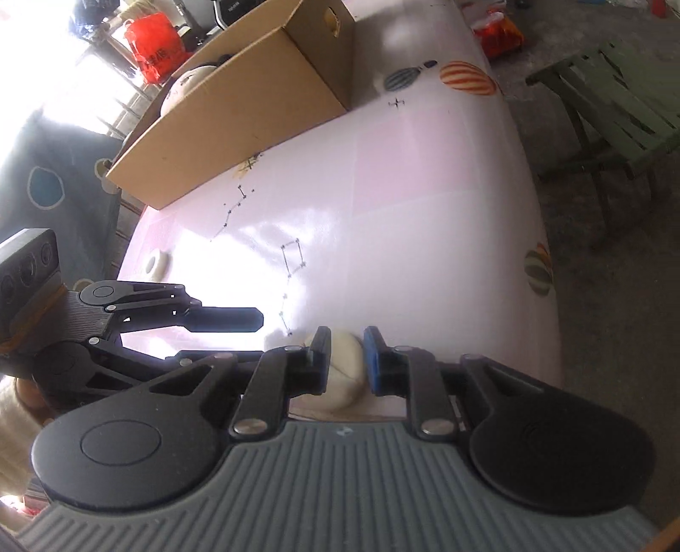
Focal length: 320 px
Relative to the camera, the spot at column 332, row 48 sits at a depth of 30.7 centimetres.
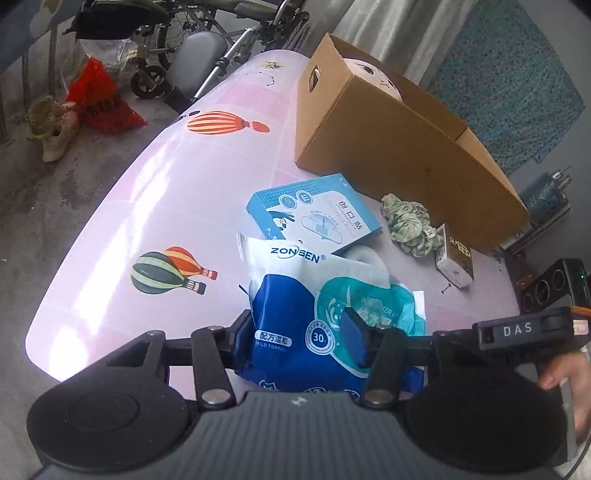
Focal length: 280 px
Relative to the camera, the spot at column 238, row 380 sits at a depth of 13.4 centimetres.
